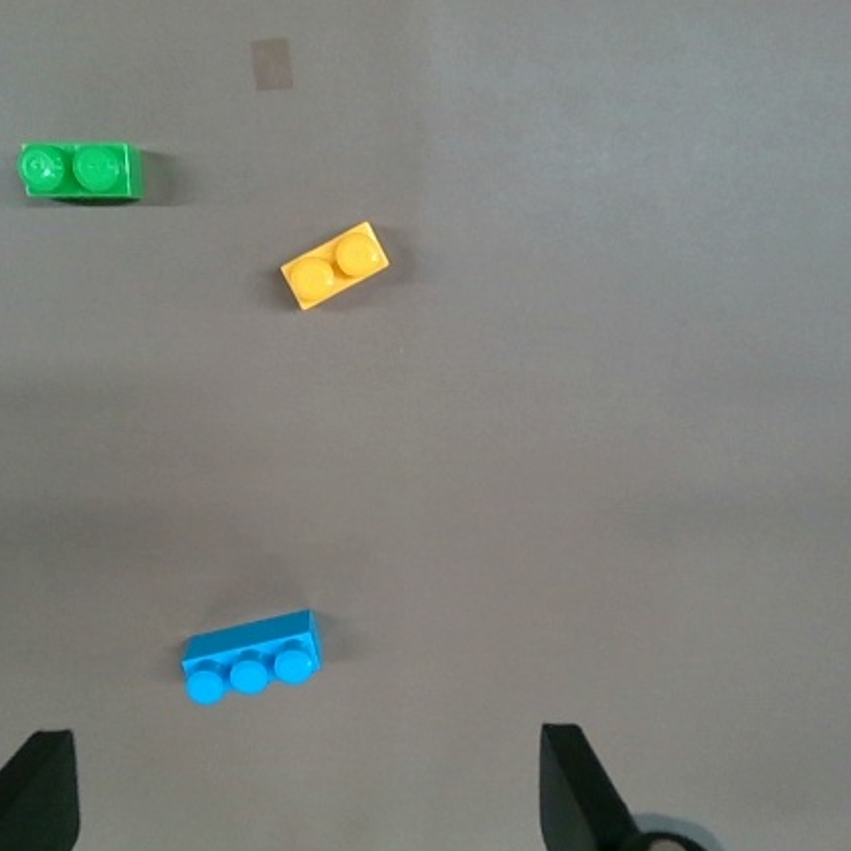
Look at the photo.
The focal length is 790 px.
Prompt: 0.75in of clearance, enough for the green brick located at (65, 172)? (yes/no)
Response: no

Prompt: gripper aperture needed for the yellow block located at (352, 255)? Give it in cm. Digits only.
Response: 3.1

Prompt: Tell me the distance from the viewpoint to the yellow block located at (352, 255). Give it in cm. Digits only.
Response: 47.8

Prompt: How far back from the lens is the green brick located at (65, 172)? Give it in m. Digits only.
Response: 0.458

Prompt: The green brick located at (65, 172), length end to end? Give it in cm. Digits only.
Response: 7.0

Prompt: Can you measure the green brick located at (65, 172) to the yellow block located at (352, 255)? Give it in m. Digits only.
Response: 0.175

